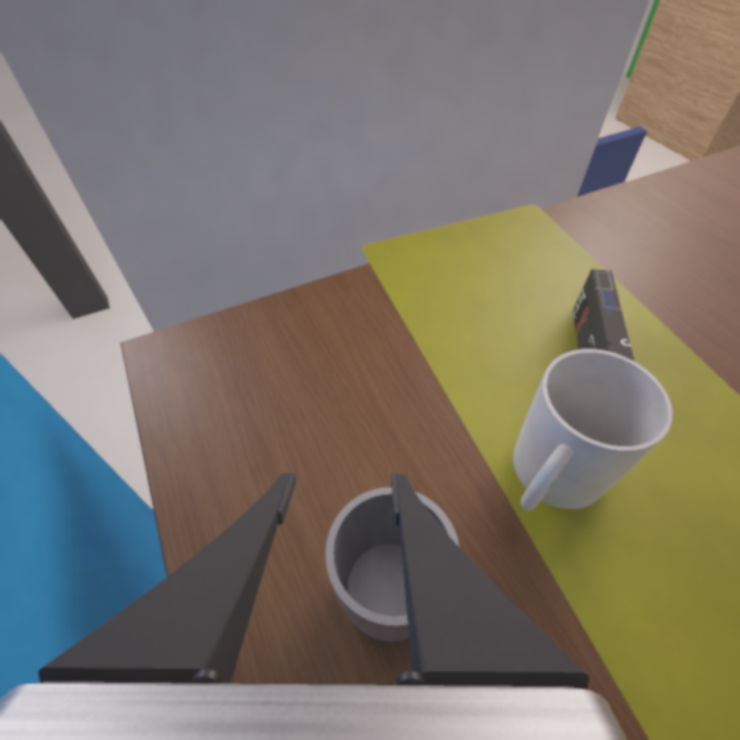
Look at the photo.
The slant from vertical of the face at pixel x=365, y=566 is 89 degrees.
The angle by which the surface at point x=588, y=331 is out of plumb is 0 degrees.
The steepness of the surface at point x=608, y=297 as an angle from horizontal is 0 degrees.
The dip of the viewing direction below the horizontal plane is 52 degrees.
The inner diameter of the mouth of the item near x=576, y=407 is 7.6cm.
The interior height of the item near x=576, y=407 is 9.4cm.
